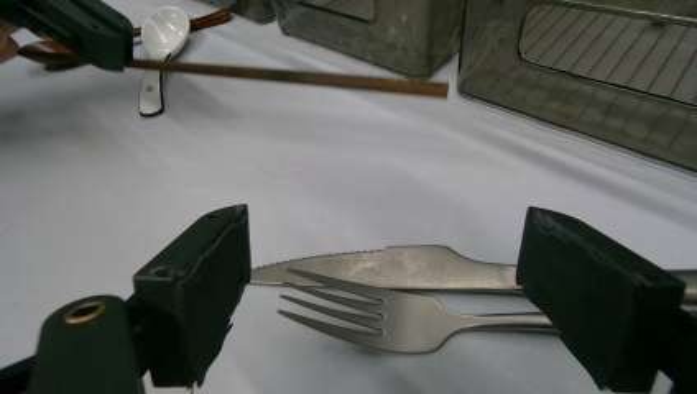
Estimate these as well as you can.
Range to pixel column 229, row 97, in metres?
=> 0.251 metres
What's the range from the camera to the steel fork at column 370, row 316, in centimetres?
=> 13.8 centimetres
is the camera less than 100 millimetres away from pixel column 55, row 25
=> no
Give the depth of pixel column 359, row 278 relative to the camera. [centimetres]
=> 14.8 centimetres
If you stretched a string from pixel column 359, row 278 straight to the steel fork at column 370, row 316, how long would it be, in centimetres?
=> 1.6 centimetres
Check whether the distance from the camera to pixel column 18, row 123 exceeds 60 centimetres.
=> no
